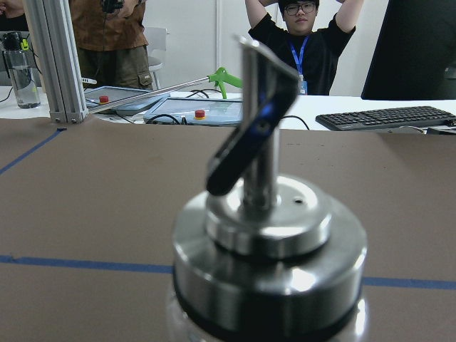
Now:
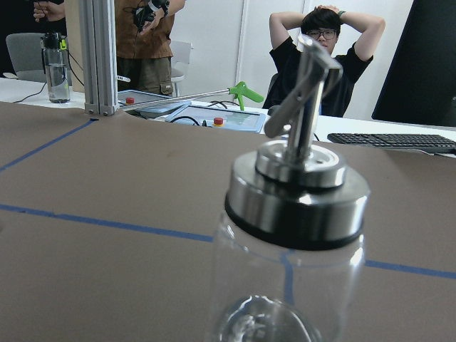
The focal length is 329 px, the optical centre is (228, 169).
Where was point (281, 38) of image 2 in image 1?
[259, 16]
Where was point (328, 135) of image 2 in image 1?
[316, 118]
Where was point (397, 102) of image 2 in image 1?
[388, 80]
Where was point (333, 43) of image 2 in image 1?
[313, 16]
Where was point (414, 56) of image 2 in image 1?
[402, 29]
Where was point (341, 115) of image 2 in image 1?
[327, 93]
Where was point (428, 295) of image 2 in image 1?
[447, 316]
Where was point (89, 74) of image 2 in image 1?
[50, 79]
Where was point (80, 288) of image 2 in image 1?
out of view
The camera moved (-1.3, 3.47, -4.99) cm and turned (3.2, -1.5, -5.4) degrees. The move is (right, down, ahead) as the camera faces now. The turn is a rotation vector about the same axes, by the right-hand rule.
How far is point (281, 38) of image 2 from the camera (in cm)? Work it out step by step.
Same point in image 1: (259, 16)
Lens distortion: small
Without the rotation = (259, 16) rotated by (-3.2, 1.5, 5.4) degrees = (280, 41)
Disparity in y = 41 - 38 = 3 px, too small to triangulate
Estimated depth ≈ 183.5 cm
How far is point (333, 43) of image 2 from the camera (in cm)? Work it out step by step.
Same point in image 1: (313, 16)
Lens distortion: small
Without the rotation = (313, 16) rotated by (-3.2, 1.5, 5.4) degrees = (333, 46)
Disparity in y = 46 - 43 = 3 px, too small to triangulate
Estimated depth ≈ 172.3 cm
